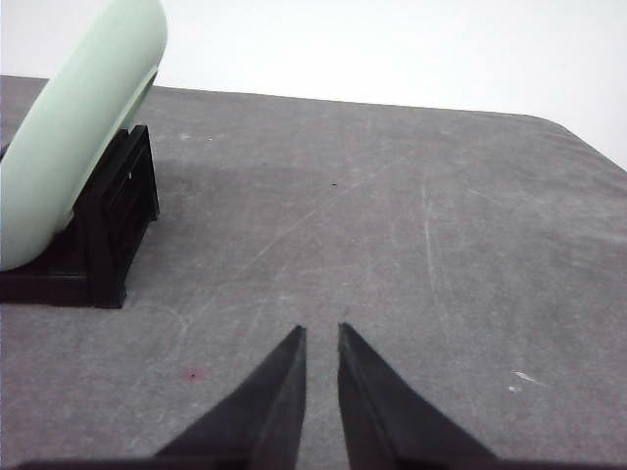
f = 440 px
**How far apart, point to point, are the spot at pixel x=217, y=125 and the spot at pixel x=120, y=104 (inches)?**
13.8 in

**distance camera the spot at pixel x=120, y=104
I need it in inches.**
8.8 in

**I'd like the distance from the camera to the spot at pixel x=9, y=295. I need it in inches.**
10.8 in

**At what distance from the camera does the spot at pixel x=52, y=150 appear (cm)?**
19.9 cm

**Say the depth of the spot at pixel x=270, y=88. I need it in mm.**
678 mm

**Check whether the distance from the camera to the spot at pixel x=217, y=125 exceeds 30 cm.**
yep

